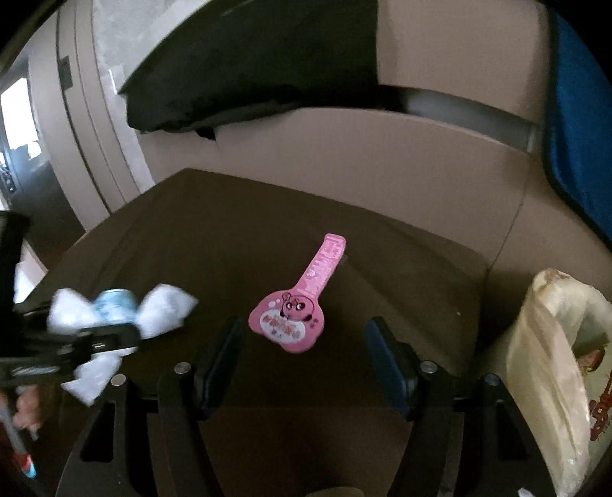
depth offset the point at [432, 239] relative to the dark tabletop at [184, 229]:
-5.4cm
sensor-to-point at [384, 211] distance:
25.2cm
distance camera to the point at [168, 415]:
4.8cm
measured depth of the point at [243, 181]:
35.0cm
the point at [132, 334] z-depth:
12.9cm
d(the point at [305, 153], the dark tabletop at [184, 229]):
17.9cm
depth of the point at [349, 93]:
18.2cm
